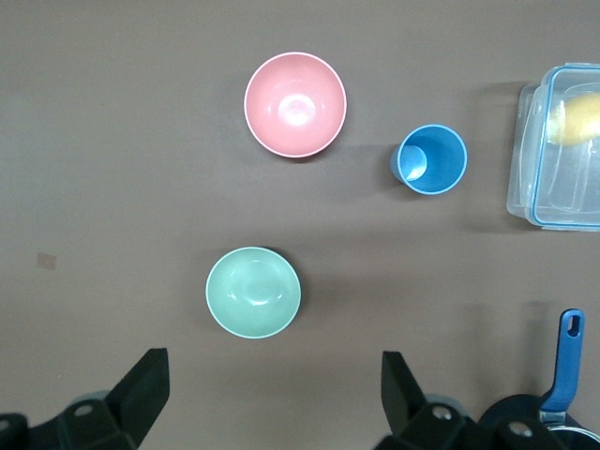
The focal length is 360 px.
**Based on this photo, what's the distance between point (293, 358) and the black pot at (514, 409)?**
0.357m

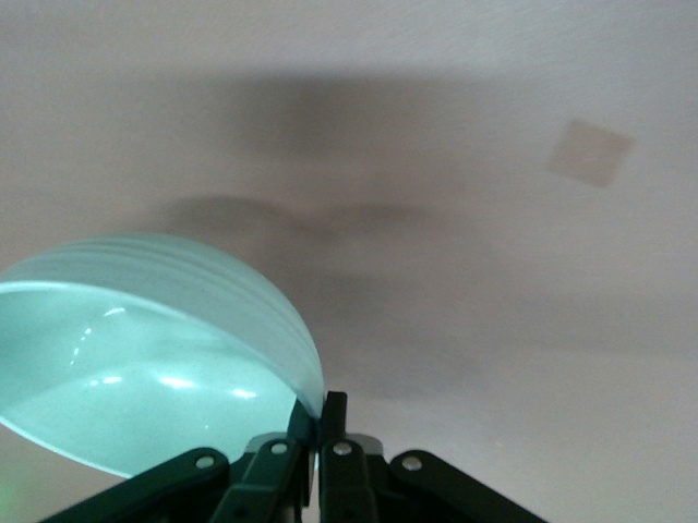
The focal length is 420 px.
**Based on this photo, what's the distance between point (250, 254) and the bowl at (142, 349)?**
0.073m

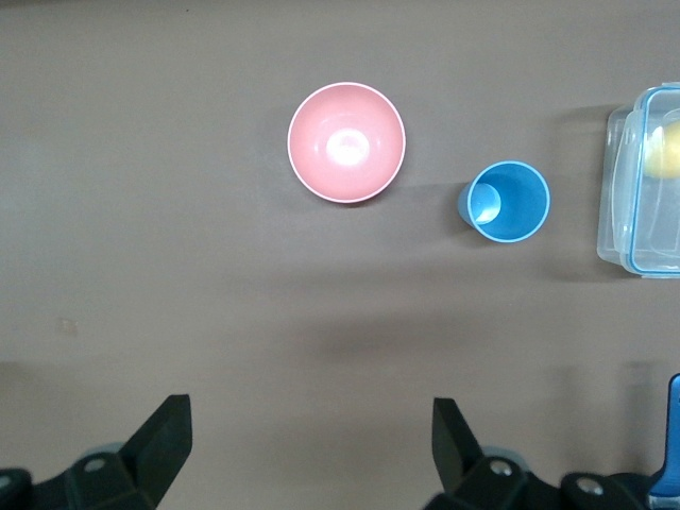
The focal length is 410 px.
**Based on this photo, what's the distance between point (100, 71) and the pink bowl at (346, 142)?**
0.335m

